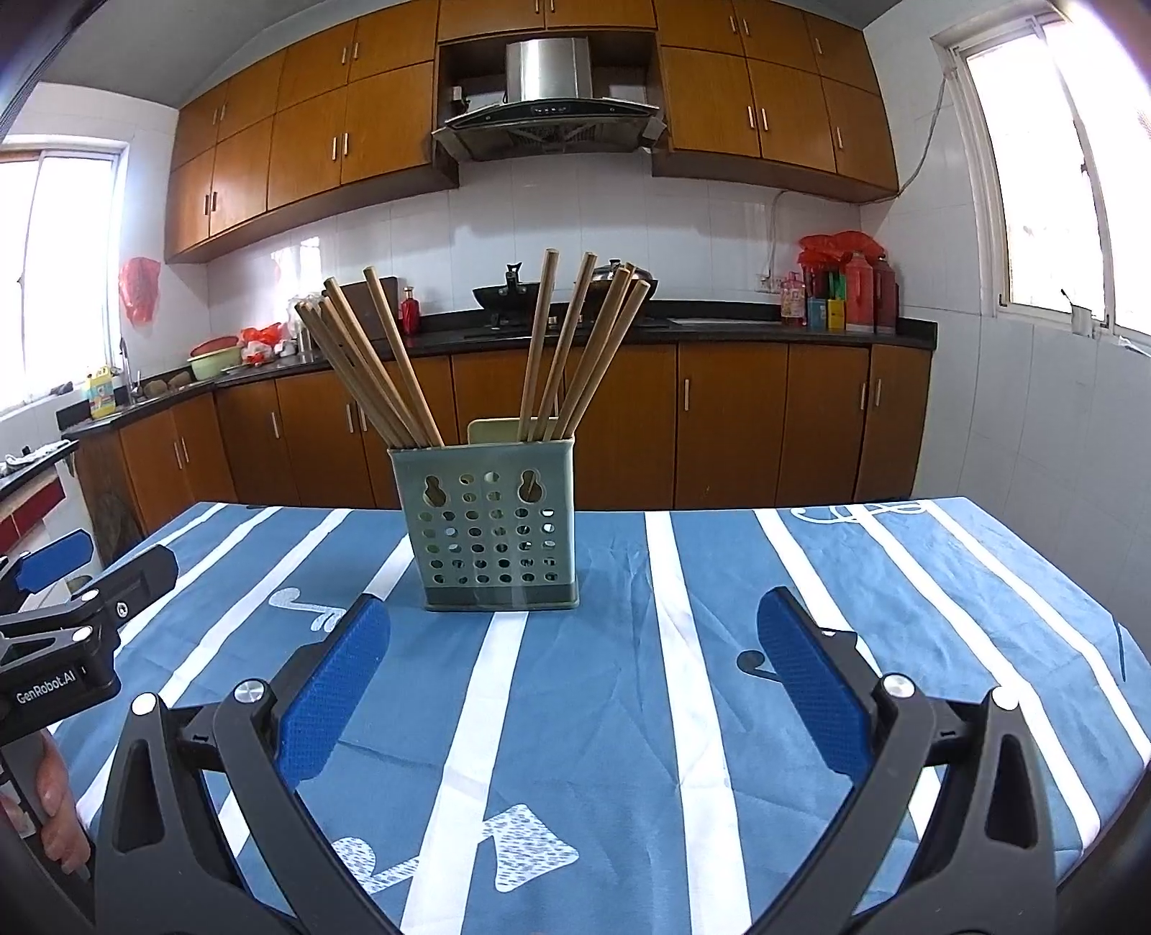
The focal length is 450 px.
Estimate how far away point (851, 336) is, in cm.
137.6
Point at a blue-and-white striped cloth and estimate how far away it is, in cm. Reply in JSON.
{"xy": [581, 771], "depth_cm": 20.4}
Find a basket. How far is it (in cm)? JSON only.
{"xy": [489, 511], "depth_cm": 31.4}
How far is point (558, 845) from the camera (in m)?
0.159
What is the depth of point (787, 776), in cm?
18.1
